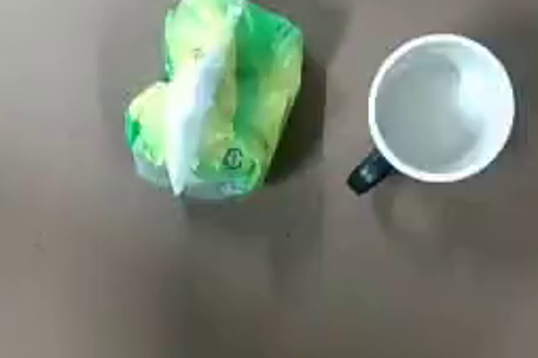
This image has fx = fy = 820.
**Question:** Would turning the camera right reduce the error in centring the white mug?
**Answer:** yes

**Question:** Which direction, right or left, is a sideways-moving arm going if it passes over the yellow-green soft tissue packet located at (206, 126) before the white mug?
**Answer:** right

